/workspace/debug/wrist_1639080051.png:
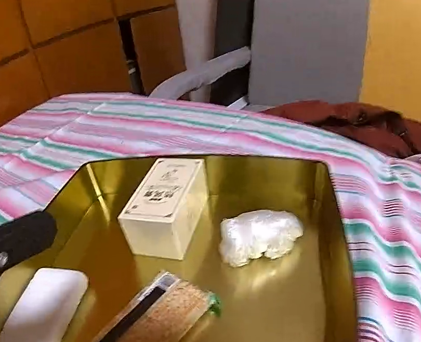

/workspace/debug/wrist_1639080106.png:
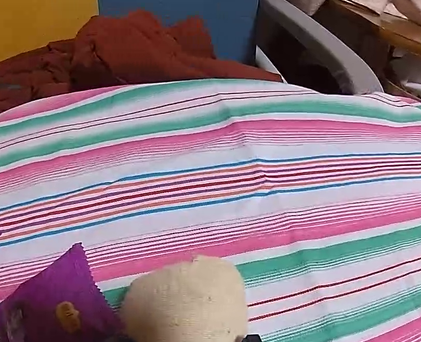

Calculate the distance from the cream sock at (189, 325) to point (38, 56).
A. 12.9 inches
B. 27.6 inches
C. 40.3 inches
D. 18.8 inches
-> B.
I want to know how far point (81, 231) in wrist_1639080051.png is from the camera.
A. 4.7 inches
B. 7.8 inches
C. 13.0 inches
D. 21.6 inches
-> C.
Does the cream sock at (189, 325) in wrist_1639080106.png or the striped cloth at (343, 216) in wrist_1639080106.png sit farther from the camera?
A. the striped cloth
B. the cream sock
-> A.
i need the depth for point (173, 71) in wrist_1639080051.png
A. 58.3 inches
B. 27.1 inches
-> A.
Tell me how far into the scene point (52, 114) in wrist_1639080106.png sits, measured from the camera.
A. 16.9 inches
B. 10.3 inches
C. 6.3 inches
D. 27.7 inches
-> B.
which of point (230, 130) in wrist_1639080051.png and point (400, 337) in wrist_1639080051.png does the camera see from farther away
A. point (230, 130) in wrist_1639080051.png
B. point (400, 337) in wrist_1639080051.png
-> A.
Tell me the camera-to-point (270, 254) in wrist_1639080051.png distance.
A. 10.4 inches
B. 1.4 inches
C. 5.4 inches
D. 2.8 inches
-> A.
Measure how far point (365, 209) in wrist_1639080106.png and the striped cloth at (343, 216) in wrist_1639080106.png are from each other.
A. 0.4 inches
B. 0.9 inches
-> B.
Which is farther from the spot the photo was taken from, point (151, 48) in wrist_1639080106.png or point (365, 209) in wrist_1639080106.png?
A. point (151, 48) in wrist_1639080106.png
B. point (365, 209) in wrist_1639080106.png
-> A.
